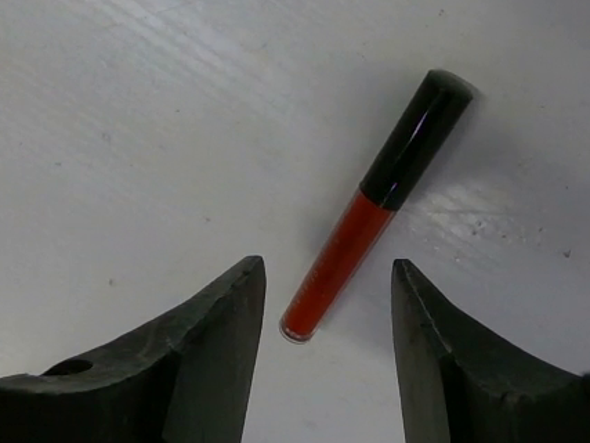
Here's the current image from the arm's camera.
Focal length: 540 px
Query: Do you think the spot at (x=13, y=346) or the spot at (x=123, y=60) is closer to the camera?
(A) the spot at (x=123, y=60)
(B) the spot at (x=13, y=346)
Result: A
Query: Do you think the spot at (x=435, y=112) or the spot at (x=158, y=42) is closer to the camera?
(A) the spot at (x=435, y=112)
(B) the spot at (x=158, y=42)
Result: A
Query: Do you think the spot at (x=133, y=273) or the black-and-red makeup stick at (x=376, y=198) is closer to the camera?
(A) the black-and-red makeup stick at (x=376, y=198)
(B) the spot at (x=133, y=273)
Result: A
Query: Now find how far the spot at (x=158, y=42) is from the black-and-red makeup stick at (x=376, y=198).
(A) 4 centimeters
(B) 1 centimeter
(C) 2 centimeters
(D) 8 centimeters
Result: D
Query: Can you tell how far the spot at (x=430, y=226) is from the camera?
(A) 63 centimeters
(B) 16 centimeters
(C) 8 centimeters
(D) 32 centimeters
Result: B
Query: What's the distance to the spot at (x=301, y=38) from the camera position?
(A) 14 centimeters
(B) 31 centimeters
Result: A
